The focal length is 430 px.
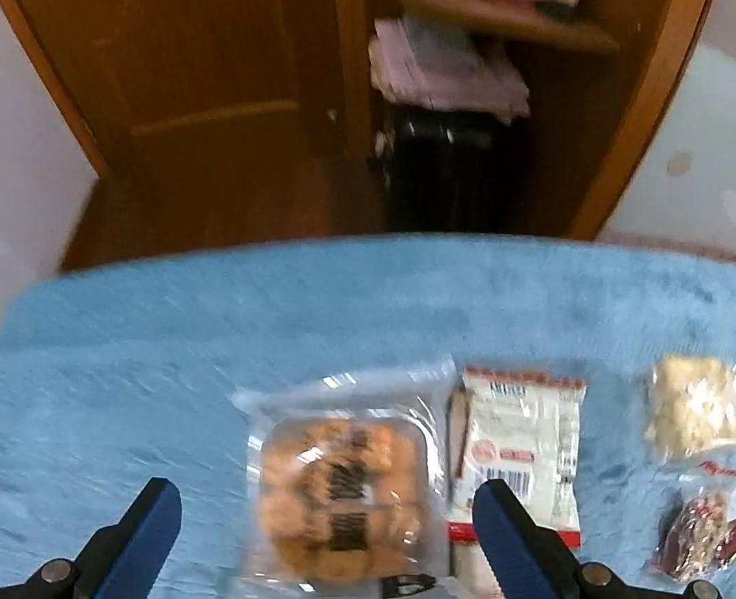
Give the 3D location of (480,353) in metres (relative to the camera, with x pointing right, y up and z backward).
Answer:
(0.062, -0.028, -0.229)

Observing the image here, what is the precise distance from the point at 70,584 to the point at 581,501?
22.3cm

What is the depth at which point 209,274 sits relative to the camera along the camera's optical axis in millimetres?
256

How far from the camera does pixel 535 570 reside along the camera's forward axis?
2.72 inches

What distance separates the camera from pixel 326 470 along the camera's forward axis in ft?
0.53

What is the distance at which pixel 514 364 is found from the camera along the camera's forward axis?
22.6cm

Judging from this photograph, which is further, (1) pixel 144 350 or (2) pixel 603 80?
(2) pixel 603 80

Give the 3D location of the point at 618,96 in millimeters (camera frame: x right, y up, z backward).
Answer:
(340, 286, -457)

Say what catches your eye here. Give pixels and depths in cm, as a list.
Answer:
- white wrapped snack (525,443): 17.7 cm
- blue cloth (131,401): 21.1 cm

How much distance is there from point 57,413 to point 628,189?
0.77 metres

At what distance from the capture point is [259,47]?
3.145ft

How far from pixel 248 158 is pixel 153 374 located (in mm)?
1201

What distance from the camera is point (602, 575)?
0.207ft

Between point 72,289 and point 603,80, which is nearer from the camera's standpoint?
point 72,289

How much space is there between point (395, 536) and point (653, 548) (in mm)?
158

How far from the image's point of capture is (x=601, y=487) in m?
0.19

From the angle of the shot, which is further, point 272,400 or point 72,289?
point 72,289

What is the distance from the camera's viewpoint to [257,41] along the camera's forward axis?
0.94m
